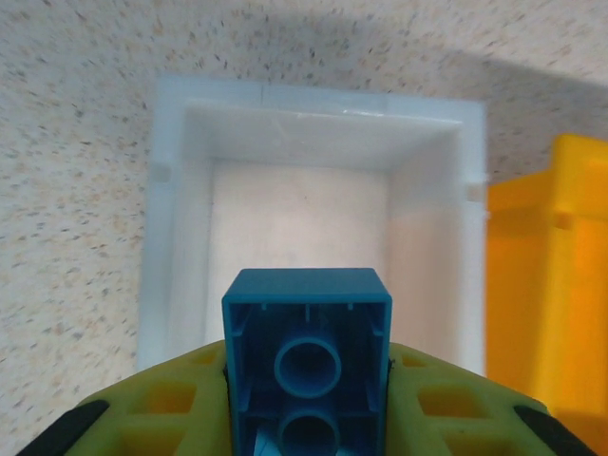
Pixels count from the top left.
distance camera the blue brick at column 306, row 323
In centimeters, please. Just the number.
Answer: 7.3
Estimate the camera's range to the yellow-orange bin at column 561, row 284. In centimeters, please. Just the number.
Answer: 13.6
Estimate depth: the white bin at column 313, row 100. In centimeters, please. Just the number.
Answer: 13.3
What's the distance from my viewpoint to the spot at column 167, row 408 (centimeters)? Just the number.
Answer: 6.2
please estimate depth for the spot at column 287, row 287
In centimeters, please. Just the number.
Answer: 7.1
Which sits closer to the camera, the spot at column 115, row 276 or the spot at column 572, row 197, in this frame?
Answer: spot at column 572, row 197
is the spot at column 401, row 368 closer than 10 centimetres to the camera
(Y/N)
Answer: Y
